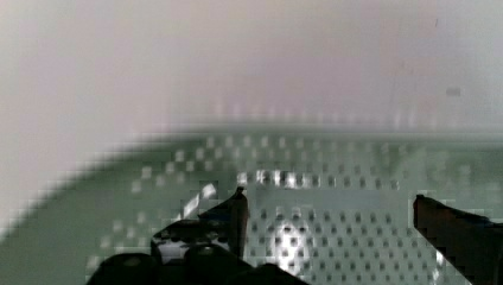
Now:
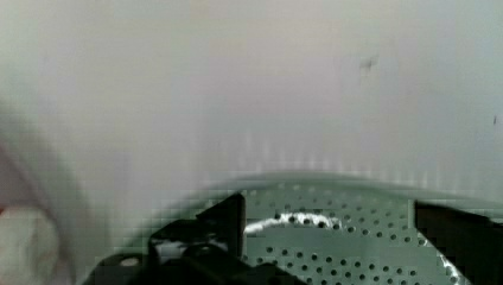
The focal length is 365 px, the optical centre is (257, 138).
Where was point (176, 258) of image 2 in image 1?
on the gripper
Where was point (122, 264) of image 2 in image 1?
on the gripper
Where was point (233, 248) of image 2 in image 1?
on the gripper
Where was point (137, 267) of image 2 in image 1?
on the gripper
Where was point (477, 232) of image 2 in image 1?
on the gripper
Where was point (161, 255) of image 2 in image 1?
on the gripper
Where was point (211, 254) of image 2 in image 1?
on the gripper
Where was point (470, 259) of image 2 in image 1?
on the gripper
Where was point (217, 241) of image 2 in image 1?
on the gripper
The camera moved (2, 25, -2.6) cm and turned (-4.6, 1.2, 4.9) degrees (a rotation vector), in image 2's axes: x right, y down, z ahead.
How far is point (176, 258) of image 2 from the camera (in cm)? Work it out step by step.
Same point in image 1: it moves with the camera, so can't triangulate
Depth ≈ 10.6 cm
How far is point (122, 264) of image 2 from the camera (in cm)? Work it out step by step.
Same point in image 1: it moves with the camera, so can't triangulate
Depth ≈ 9.7 cm
